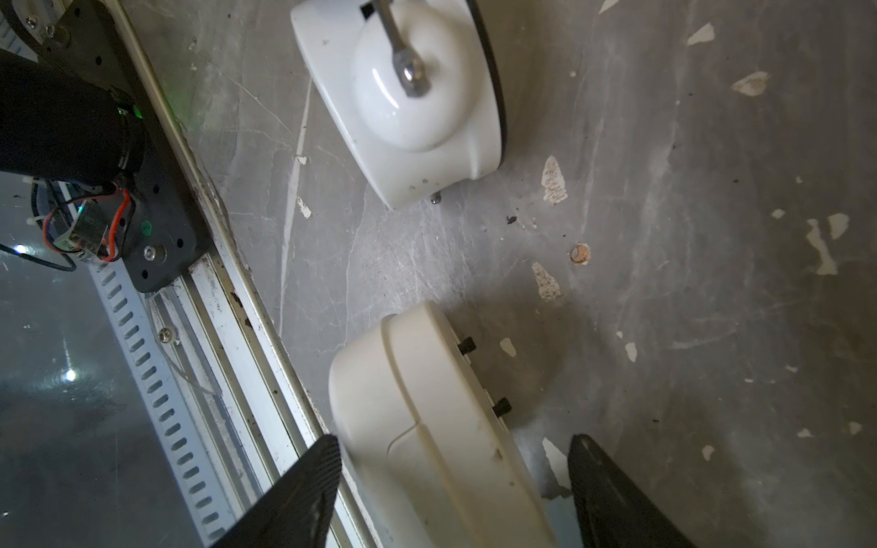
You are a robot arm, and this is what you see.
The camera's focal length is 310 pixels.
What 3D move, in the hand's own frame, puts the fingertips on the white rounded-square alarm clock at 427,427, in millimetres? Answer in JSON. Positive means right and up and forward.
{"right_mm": -6, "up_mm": 16, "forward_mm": -5}
